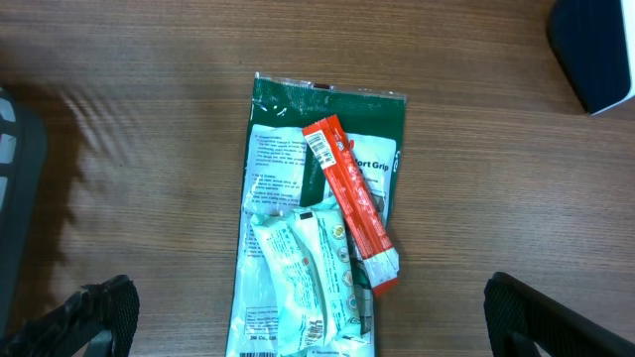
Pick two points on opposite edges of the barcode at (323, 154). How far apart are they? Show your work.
Actual size ≈ 3.1 cm
Edge pixels: (313, 133), (329, 166)
Apparent size = sqrt((329 - 313)^2 + (166 - 133)^2) = 37 px
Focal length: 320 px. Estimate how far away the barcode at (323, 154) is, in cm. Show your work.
Distance = focal length * actual size / apparent size = 320 * 3.1 / 37 = 26.8 cm
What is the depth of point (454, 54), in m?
0.312
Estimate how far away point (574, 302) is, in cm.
31.2
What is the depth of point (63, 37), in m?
0.289
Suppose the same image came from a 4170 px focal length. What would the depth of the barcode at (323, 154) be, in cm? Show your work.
Distance = focal length * actual size / apparent size = 4170 * 3.1 / 37 = 349.4 cm
